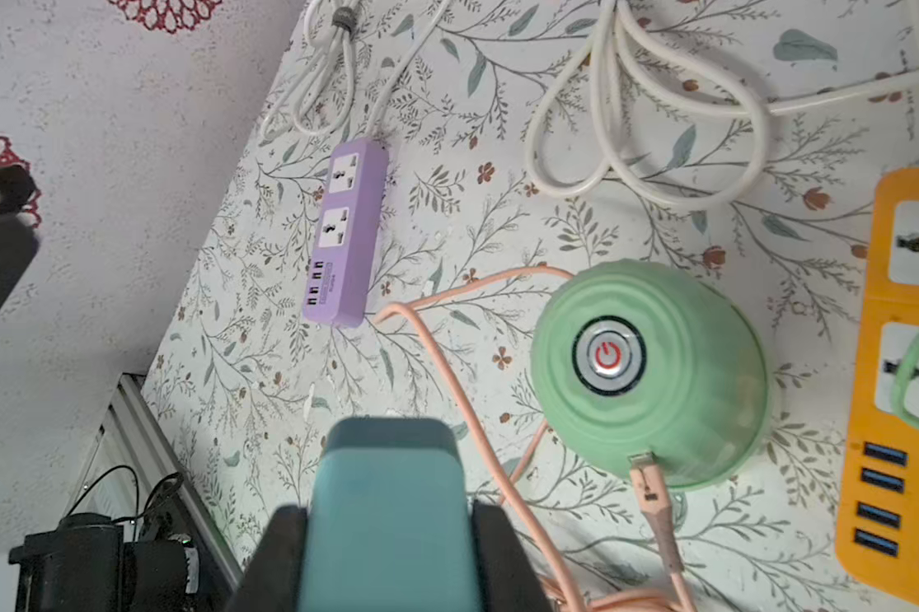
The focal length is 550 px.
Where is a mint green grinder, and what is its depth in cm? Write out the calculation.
Location: (650, 371)
Opposite edges: (633, 455), (676, 270)
Size in the image = √((676 − 633)² + (455 − 270)²) = 190 px
Physical size ≈ 6.9 cm
Distance = focal length × physical size / size in the image = 550 × 6.9 / 190 = 20.0 cm
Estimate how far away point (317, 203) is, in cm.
58.1
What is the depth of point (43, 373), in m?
0.714
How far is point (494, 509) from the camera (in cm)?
9.1
